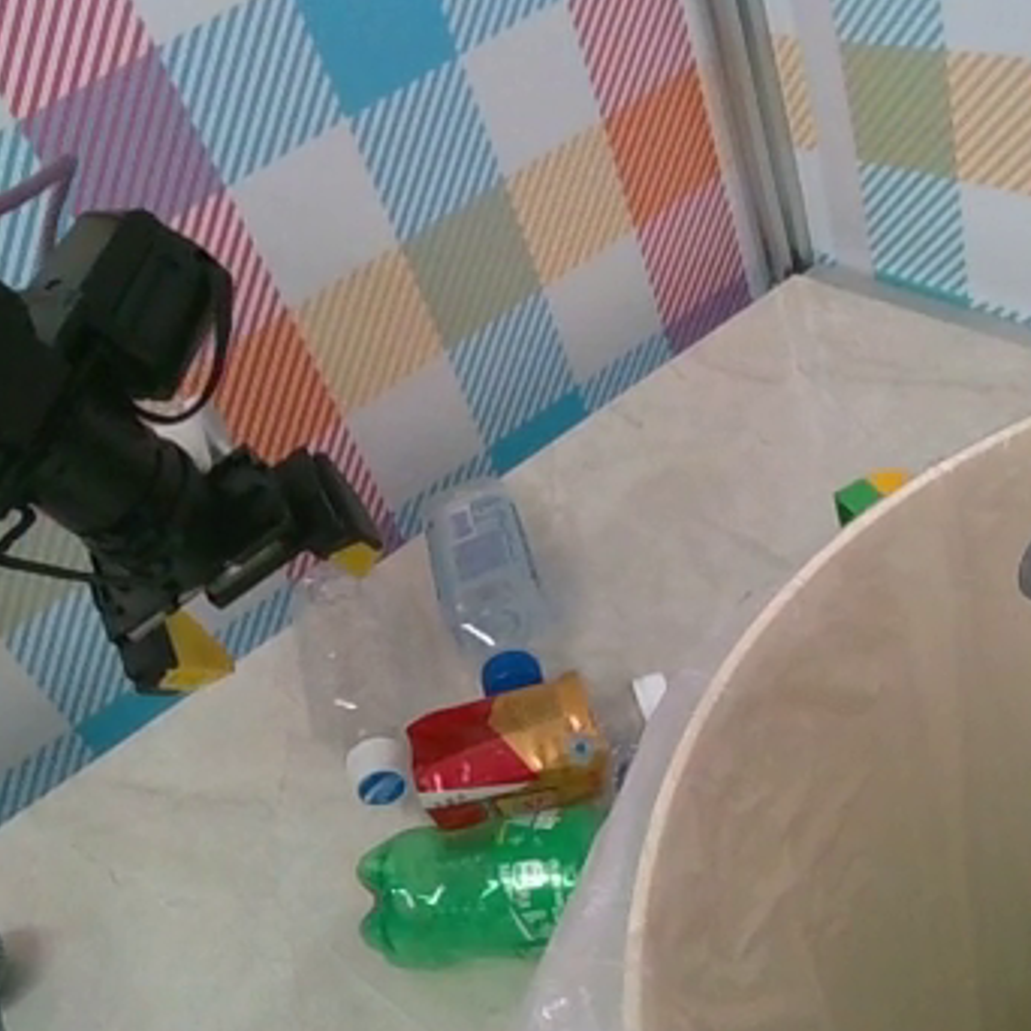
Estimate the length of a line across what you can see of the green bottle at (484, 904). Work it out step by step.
Real size ≈ 5.3 cm
Edges: (474, 829), (492, 955)
Size in pixels = sqrt((492 - 474)^2 + (955 - 829)^2) = 127 px
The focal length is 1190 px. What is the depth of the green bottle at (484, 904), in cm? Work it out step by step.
Depth = focal length * real size / size in pixels = 1190 * 5.3 / 127 = 49.7 cm
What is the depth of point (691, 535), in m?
0.710
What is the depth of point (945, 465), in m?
0.243
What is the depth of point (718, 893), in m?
0.218
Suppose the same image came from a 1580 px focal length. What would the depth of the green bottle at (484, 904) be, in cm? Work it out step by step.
Depth = focal length * real size / size in pixels = 1580 * 5.3 / 127 = 65.9 cm
